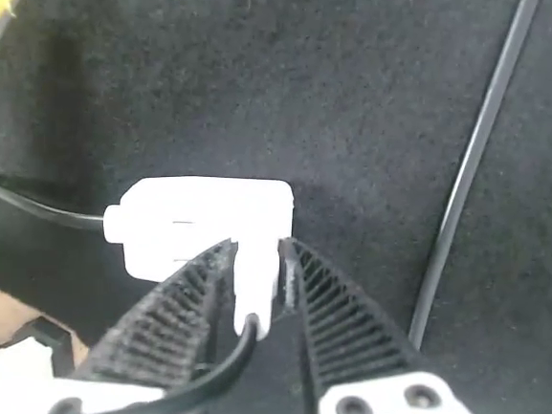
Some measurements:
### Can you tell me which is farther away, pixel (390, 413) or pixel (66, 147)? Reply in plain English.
Looks like pixel (66, 147).

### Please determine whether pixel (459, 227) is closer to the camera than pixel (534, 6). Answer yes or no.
no

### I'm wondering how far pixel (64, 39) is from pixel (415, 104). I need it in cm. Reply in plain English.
10.3 centimeters

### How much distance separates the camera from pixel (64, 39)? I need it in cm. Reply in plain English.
Close to 12.6 centimeters.

